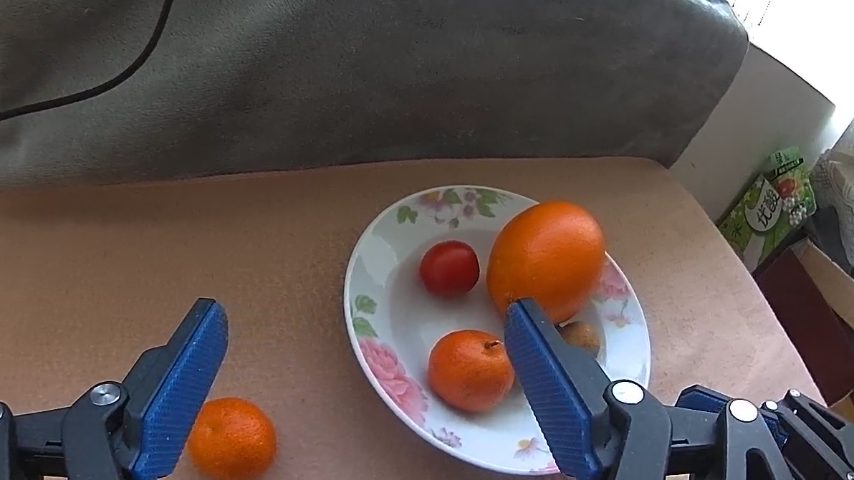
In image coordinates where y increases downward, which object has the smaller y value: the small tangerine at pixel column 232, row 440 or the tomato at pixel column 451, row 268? the tomato
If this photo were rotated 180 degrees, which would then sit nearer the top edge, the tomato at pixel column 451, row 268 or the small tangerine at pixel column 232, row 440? the small tangerine
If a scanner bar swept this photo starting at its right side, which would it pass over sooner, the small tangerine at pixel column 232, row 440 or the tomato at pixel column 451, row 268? the tomato
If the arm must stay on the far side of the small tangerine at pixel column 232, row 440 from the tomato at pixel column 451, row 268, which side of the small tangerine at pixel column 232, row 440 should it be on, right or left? left
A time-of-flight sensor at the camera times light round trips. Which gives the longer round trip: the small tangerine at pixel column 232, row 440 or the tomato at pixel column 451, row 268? the tomato
